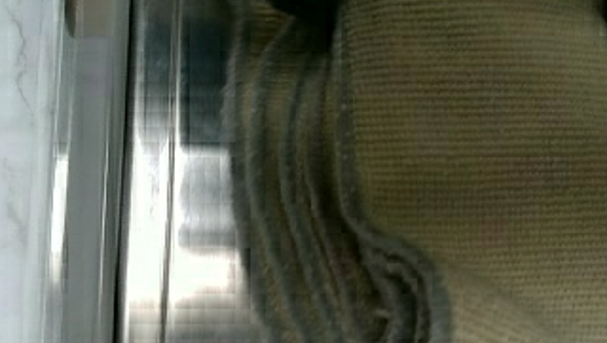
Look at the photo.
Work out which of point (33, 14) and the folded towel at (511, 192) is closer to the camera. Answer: The folded towel at (511, 192)
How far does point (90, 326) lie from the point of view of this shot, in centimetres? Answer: 16.4 cm
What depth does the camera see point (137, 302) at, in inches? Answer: 6.4 in
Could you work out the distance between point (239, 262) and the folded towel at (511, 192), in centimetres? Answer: 7.7 cm
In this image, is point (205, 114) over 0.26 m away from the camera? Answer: No
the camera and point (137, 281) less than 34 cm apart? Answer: Yes
